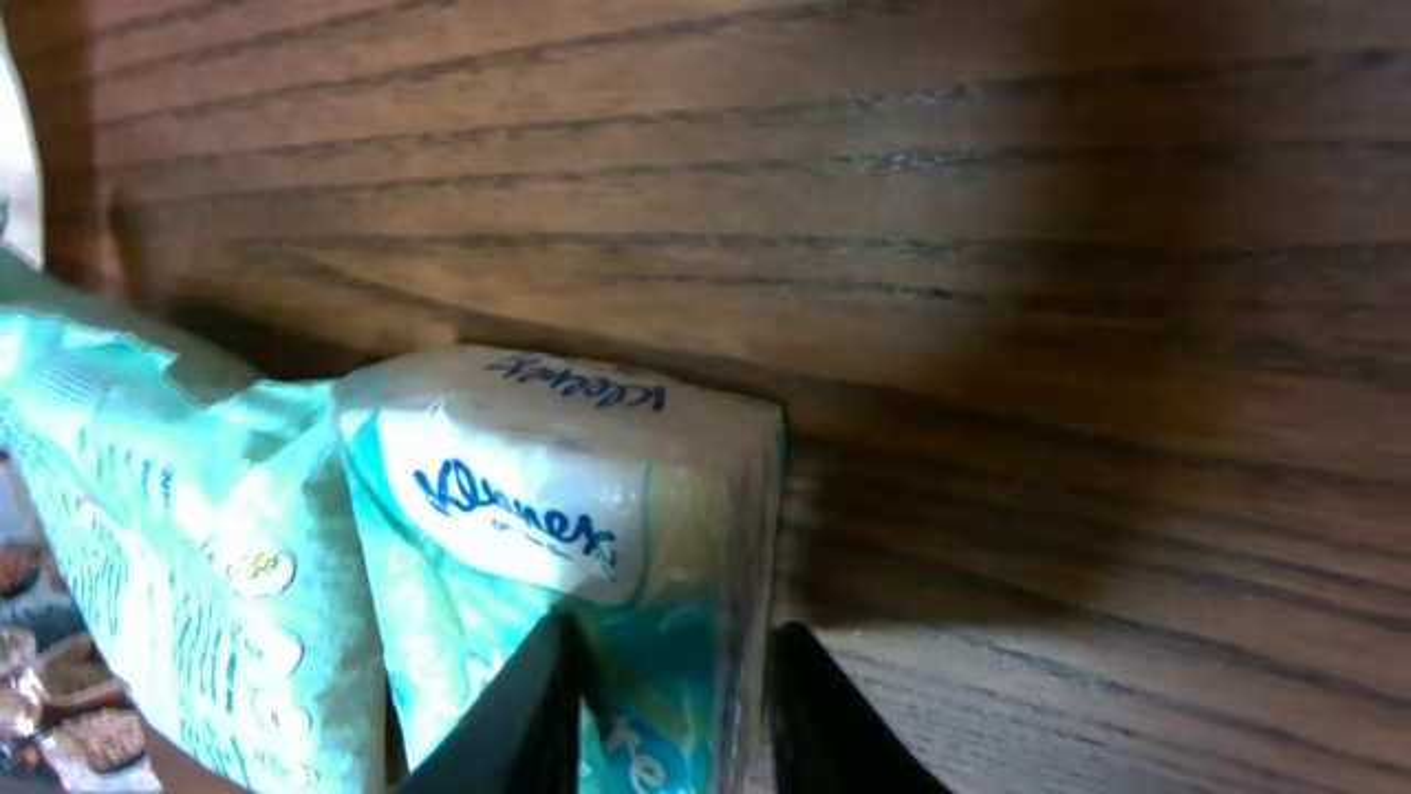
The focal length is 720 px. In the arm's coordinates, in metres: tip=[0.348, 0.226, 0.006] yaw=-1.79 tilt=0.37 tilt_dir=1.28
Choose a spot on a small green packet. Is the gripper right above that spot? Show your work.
Small green packet: pixel (173, 451)
Where the gripper would land: (697, 655)
Error right in the image ≈ -0.070 m
Error up in the image ≈ 0.024 m
Image right, in the arm's axes = (cos(yaw), sin(yaw)) = (cos(-1.79), sin(-1.79)) = (-0.217, -0.976)
Image up, in the arm's axes = (-sin(yaw), cos(yaw)) = (0.976, -0.217)
Move = error right × image right + error up × image up = -0.070 × (-0.217, -0.976) + 0.024 × (0.976, -0.217) = (0.039, 0.063) m
Goal = tip + move = (0.348, 0.226) + (0.039, 0.063) = (0.387, 0.289) m
Distance to move = √(0.039² + 0.063²) = 0.074 m
Lined up (within 0.02 m)? 0.074 ≥ 0.02, so no
